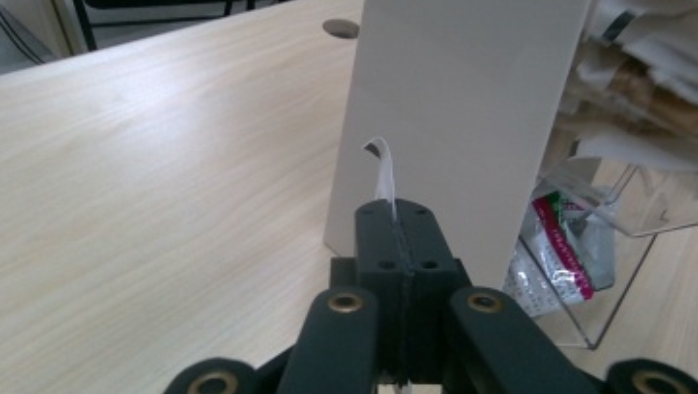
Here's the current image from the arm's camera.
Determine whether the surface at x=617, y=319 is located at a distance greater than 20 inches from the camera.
no
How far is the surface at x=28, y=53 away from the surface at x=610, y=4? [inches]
66.7 inches
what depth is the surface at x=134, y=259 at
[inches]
9.9 inches
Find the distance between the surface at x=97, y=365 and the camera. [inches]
8.2 inches
